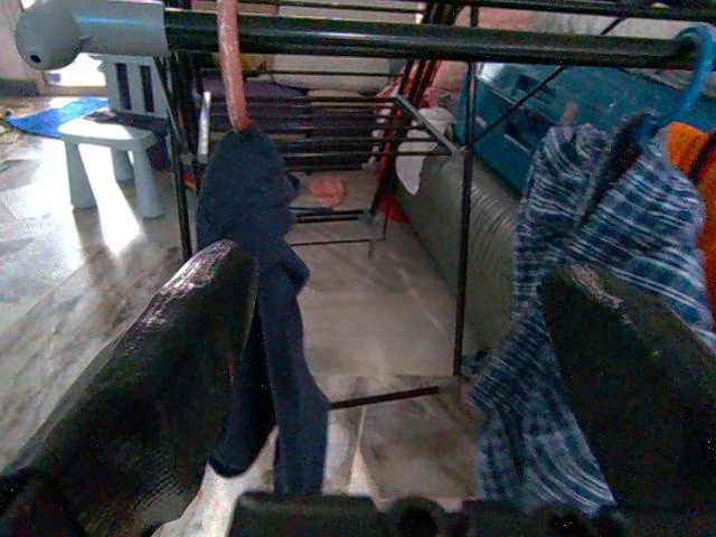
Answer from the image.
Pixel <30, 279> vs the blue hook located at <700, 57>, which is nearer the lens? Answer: The blue hook located at <700, 57>.
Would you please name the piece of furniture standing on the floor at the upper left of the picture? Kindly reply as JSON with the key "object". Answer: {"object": "chair"}
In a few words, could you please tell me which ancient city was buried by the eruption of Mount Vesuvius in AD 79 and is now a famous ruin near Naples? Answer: Pompeii, in Italy
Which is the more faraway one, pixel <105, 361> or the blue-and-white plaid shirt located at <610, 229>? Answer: The blue-and-white plaid shirt located at <610, 229>.
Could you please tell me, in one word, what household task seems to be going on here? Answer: Laundry
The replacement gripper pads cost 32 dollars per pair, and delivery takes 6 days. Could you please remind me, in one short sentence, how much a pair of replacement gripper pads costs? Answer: A pair of replacement gripper pads costs 32 dollars.
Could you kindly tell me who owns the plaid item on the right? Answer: I'm sorry, but I can't tell from the photo who owns it.
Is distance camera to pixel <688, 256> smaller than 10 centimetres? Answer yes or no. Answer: No.
